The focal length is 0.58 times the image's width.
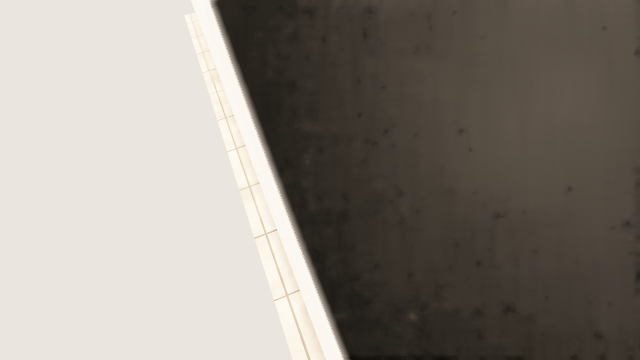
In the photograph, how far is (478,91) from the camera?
8.1cm

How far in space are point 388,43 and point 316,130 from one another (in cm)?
15.7

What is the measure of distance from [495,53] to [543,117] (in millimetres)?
16

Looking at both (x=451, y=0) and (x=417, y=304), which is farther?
(x=417, y=304)

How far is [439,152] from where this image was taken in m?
0.108

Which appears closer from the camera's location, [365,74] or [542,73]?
[542,73]

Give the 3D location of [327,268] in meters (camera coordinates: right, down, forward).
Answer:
(0.011, 0.135, 0.576)

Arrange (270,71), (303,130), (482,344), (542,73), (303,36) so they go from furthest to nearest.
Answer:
(270,71)
(303,130)
(303,36)
(482,344)
(542,73)

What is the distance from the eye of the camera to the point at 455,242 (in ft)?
0.390

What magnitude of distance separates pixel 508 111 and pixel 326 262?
50.1cm

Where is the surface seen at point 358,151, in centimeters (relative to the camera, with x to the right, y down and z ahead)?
(1.9, -1.4, 18.6)

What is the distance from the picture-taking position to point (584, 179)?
6.3 cm

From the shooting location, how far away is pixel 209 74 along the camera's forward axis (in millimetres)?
2543

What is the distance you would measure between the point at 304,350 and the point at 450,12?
1295 millimetres

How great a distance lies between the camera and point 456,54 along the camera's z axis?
8.4 centimetres

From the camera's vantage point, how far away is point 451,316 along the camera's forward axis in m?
0.146

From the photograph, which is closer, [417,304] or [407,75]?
[407,75]

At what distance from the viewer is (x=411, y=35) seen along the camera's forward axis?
0.100m

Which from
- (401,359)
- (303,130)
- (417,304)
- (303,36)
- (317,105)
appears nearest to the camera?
(417,304)

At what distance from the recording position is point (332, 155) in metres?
0.248

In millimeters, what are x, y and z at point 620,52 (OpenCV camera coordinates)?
(40, -17, 50)
